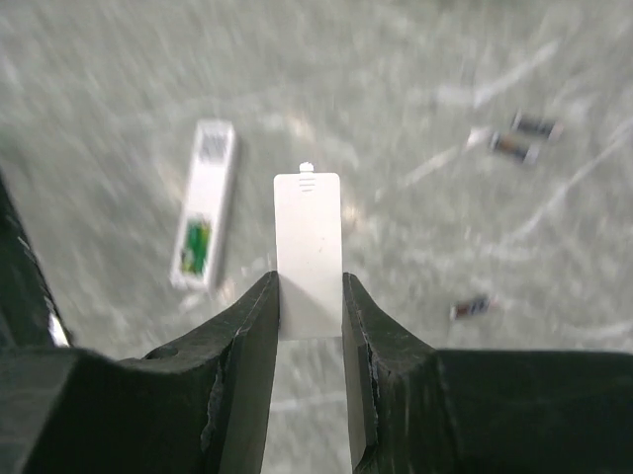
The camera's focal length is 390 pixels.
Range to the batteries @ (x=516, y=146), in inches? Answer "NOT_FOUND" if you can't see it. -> 13.9
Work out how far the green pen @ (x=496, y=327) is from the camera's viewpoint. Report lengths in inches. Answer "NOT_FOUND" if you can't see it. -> NOT_FOUND
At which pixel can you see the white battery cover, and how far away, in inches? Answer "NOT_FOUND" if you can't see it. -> (x=308, y=227), 5.5 inches
